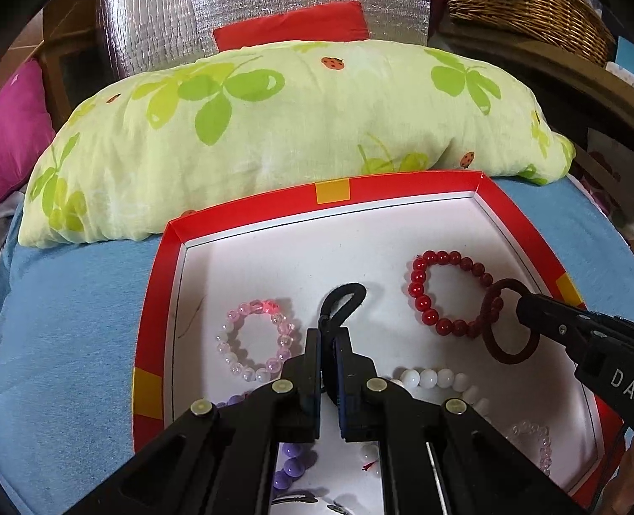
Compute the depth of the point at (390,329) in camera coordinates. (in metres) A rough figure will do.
About 0.13 m.

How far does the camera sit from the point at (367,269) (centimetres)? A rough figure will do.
Looks like 16 cm.

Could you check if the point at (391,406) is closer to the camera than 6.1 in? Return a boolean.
true

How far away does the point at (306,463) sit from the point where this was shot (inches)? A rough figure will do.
Close to 4 in.

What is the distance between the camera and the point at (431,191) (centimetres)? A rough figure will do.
It's about 20 cm away.

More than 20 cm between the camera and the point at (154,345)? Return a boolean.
false

